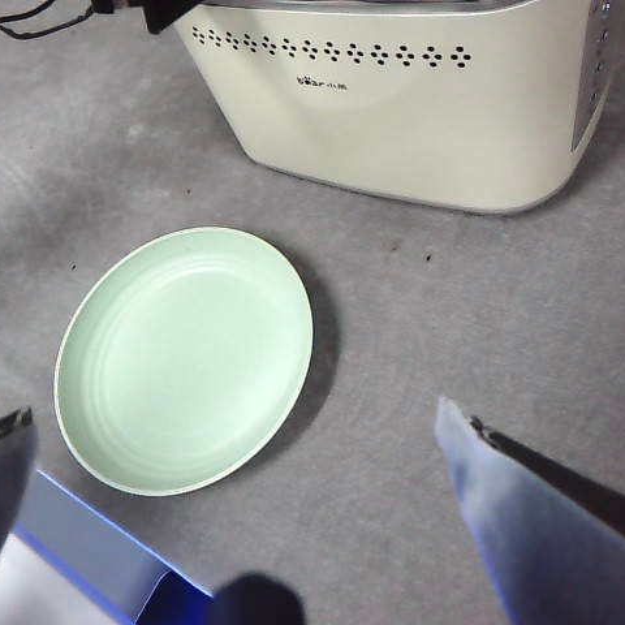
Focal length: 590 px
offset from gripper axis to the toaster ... 11 centimeters right, 6 centimeters up.
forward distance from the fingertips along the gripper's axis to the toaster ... 20 centimeters.
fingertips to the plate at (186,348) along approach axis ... 28 centimeters.
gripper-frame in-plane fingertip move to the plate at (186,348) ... 4 centimeters left, 11 centimeters down.
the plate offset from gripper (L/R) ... 4 centimeters left.
